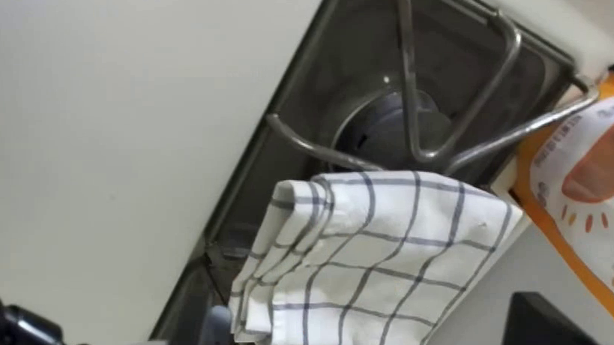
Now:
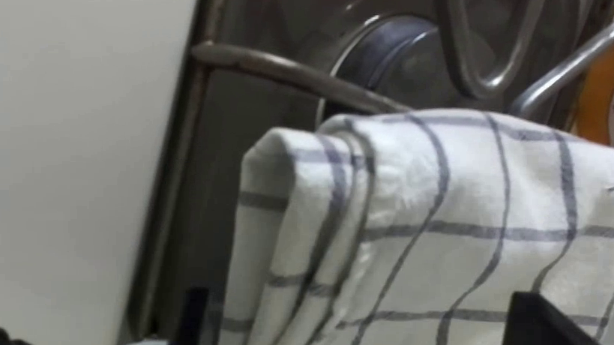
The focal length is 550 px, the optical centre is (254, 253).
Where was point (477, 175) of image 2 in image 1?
[392, 215]
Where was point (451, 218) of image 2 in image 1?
[373, 231]
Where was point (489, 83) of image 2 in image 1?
[427, 154]
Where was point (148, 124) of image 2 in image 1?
[235, 147]
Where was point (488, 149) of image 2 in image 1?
[407, 198]
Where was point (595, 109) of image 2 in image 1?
[526, 155]
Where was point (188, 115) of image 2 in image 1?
[256, 146]
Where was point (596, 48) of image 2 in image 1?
[513, 135]
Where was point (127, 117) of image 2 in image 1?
[225, 144]
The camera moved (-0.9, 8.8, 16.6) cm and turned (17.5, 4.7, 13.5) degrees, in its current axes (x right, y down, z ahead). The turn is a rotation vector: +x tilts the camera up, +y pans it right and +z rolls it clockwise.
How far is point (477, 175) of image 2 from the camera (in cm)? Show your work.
Same point in image 1: (392, 215)
Lens distortion: small
With the camera's turn undone = (392, 215) rotated by (-17.5, -4.7, -13.5) degrees = (354, 357)
Shift in y = 357 − 175 = 182 px
Pixels from centre = 357 − 253 = 104 px
Depth = (focal length × move down − pixels from centre × move ahead) ÷ shift = (550 × 8.8 − 104 × 16.6) ÷ 182 = (4840 − 1726.4) ÷ 182 = 3113.6 ÷ 182 = 17.1 cm
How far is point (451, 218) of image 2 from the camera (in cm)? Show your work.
Same point in image 1: (373, 231)
Lens distortion: small
With the camera's turn undone = (373, 231) rotated by (-17.5, -4.7, -13.5) degrees = (341, 377)
Shift in y = 377 − 218 = 159 px
Pixels from centre = 377 − 253 = 124 px
Depth = (focal length × move down − pixels from centre × move ahead) ÷ shift = (550 × 8.8 − 124 × 16.6) ÷ 159 = (4840 − 2058.4) ÷ 159 = 2781.6 ÷ 159 = 17.5 cm
